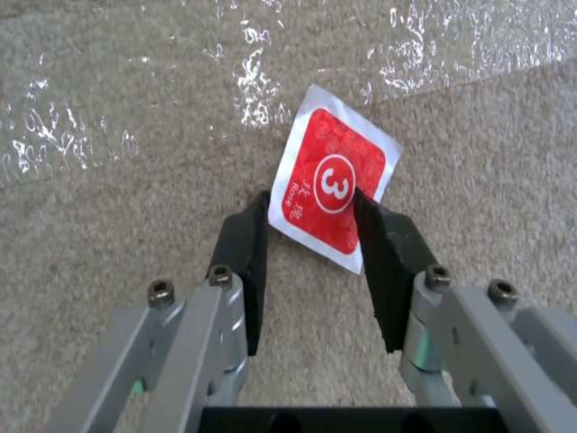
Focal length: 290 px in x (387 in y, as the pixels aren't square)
### Tell me how far it is between the small red card at (332,186) and the surface at (65,59). Report lengths in centimetres. Answer in a sentence.
The vector from the small red card at (332,186) to the surface at (65,59) has a length of 12.2 cm.

### depth of the small red card at (332,186)
Report lengths in centimetres. Answer in a sentence.
The small red card at (332,186) appears at a camera distance of 14.8 cm.

### Depth of the surface at (65,59) from the viewer, in centimetres? Answer in a sentence.
By my estimate, the surface at (65,59) is 11.9 cm from the camera.

